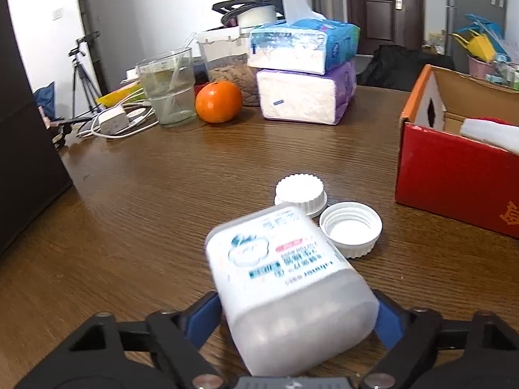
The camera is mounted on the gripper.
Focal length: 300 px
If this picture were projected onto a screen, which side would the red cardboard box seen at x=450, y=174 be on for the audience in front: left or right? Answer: right
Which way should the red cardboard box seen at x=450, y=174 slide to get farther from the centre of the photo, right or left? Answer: right
